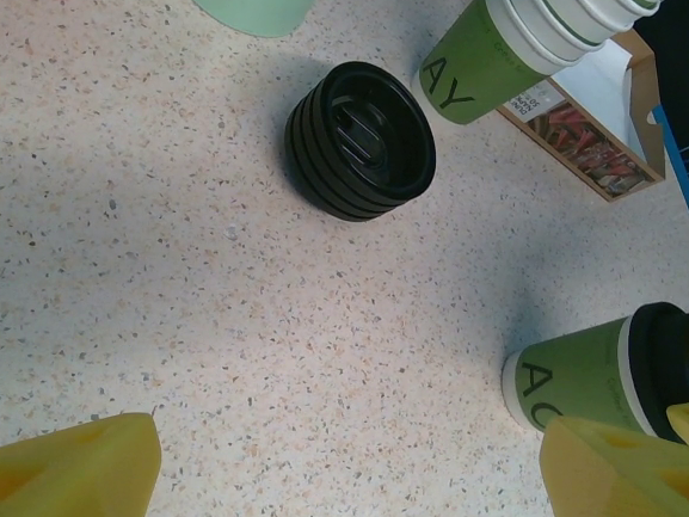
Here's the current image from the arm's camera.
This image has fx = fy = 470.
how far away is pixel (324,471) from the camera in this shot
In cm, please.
25.2 cm
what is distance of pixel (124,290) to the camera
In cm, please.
22.8 cm
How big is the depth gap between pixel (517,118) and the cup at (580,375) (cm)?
17.3 cm
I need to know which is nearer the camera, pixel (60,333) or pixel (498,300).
Pixel (60,333)
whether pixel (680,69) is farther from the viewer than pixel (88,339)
Yes
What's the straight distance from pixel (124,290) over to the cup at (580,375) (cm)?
26.4 cm
